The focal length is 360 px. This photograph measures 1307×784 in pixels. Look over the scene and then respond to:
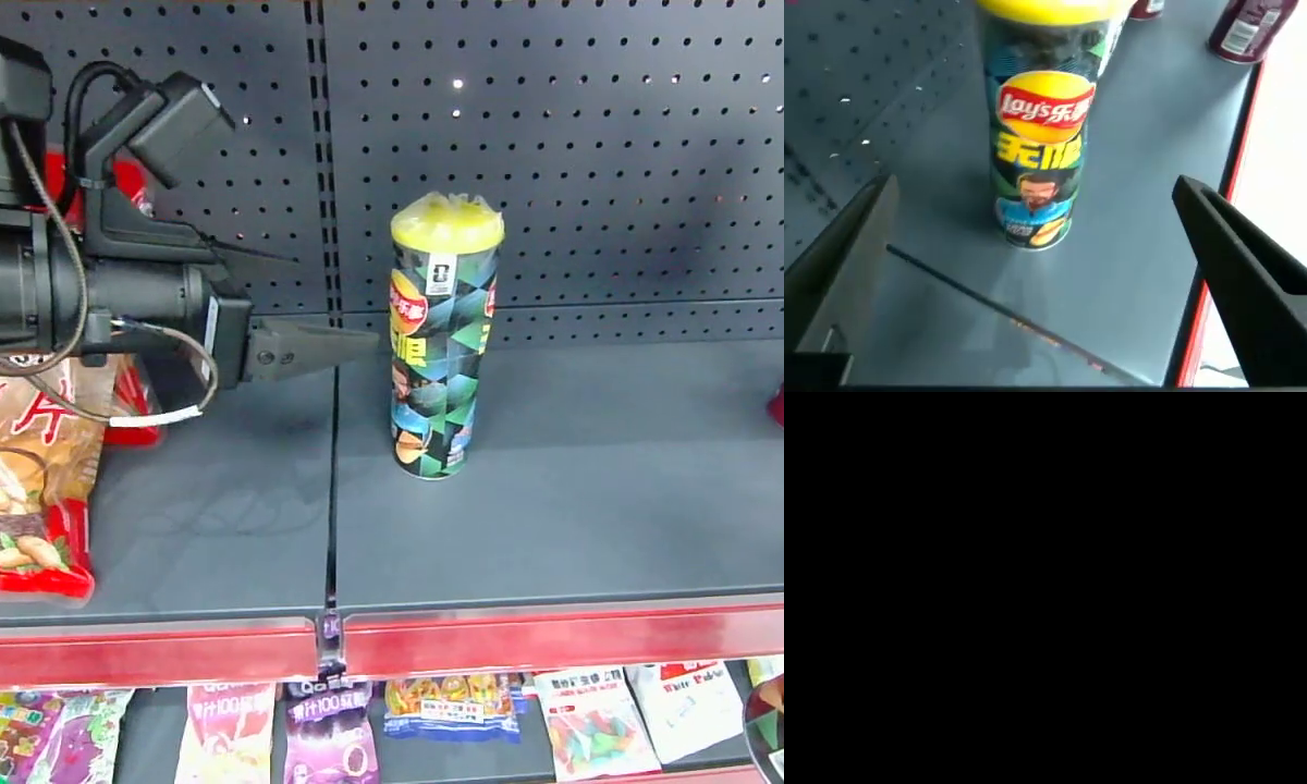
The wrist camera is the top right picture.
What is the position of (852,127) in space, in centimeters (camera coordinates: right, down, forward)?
(-15.6, -5.5, 27.7)

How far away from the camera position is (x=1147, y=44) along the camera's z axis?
455 millimetres

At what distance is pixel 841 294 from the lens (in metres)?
0.079

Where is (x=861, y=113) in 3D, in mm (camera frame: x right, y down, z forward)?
(-150, -67, 281)

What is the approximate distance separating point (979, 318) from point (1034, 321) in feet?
0.133

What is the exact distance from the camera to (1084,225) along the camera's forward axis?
31.2 cm

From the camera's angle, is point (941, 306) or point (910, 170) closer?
point (941, 306)

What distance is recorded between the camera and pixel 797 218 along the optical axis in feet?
0.843

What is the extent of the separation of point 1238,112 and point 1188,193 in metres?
0.328

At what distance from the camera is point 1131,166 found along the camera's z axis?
0.351m

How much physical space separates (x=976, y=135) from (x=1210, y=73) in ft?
0.910

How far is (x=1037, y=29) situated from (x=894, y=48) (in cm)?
20.7

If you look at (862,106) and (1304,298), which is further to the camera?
(862,106)

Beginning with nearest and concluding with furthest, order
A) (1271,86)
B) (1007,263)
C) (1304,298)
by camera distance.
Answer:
1. (1304,298)
2. (1007,263)
3. (1271,86)

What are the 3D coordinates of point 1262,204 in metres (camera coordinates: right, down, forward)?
(0.195, 0.009, 0.346)

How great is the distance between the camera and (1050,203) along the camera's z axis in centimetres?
23.7

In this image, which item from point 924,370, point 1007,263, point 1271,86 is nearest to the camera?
point 924,370

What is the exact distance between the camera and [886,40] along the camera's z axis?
0.910 feet

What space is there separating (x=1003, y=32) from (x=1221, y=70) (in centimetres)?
37.5

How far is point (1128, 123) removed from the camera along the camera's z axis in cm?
38.1

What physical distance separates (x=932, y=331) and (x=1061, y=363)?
95 mm

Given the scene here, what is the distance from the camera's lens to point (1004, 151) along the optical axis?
199 mm

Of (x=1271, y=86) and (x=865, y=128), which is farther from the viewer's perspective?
(x=1271, y=86)
